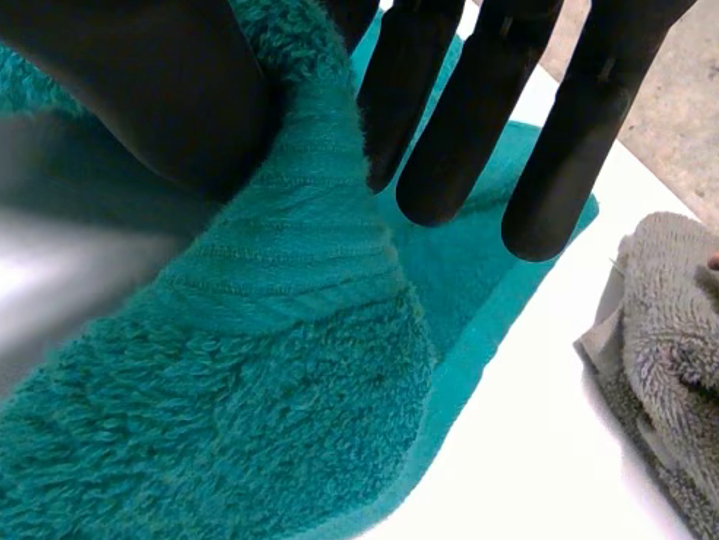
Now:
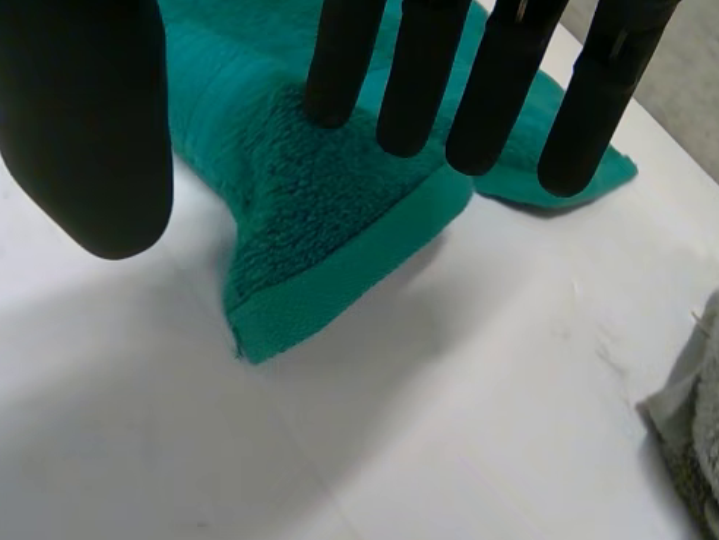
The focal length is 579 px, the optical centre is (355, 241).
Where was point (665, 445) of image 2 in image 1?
[600, 375]
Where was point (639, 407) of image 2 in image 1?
[576, 345]
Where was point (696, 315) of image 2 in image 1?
[612, 259]
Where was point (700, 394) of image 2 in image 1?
[626, 326]
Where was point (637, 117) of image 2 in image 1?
[541, 81]
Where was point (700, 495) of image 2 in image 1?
[632, 413]
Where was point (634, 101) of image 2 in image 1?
[537, 66]
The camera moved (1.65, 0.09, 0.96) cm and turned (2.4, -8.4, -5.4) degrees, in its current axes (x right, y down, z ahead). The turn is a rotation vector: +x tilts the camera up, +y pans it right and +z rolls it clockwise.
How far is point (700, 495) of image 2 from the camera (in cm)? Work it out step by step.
In image 1: (632, 413)
Lens distortion: small
Without the rotation = (632, 413) rotated by (-2.4, 8.4, 5.4) degrees = (729, 488)
Shift in x = 729 - 700 = 29 px
Pixels from centre = 729 - 355 = 374 px
Depth = (focal length · move right - pixels from centre · move ahead) / shift = (579 · 1.65 - 374 · 0.96) / 29 = (955.35 - 359.04) / 29 = 596.31 / 29 = 20.6 cm
